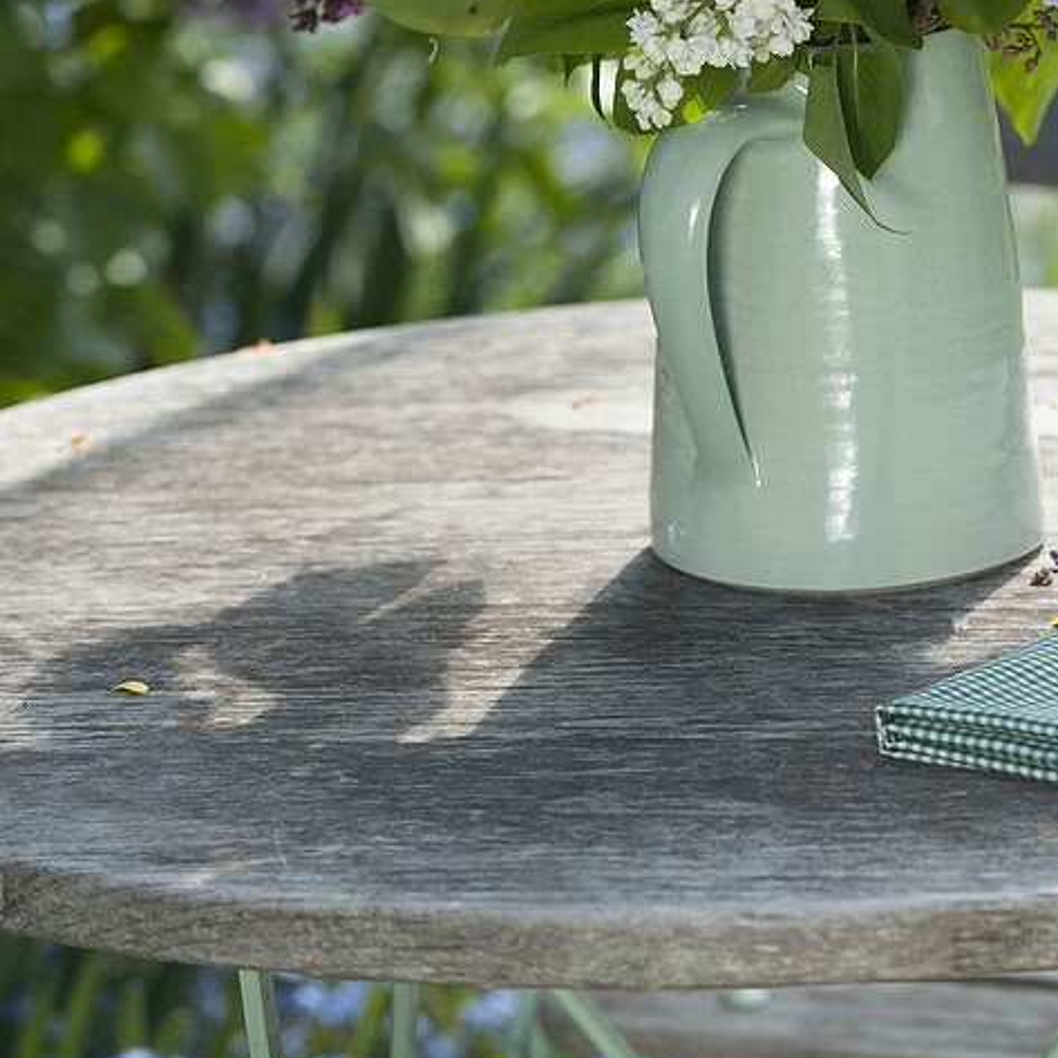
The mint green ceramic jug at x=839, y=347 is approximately 0.14 m in width.
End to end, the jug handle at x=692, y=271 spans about 0.13 m.
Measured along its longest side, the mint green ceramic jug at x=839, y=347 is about 0.21 m.
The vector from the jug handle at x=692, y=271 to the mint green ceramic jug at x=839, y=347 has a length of 0.06 m.
